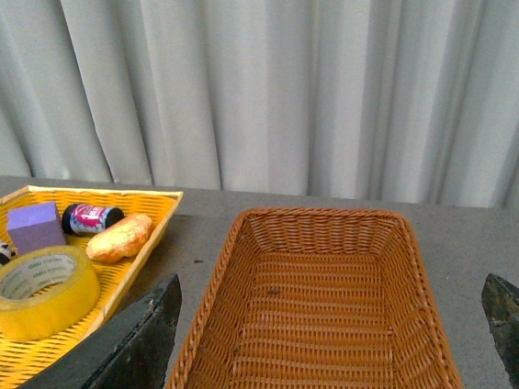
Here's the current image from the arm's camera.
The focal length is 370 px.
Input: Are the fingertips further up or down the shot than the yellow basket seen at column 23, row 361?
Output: Up.
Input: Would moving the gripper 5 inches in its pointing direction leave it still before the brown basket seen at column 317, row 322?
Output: Yep.
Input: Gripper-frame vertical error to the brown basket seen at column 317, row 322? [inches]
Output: 10.5 inches down.
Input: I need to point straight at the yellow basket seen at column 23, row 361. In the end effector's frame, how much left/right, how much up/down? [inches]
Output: 11.9 inches to the left, then 10.9 inches down.
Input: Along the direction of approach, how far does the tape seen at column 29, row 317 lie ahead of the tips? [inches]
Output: 8.1 inches.
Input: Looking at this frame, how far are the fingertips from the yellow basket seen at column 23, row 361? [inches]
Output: 17.5 inches.
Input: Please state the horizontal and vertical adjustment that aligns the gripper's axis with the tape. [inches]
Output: 11.9 inches to the left, then 9.6 inches down.
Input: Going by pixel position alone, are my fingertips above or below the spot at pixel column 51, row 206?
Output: Below.
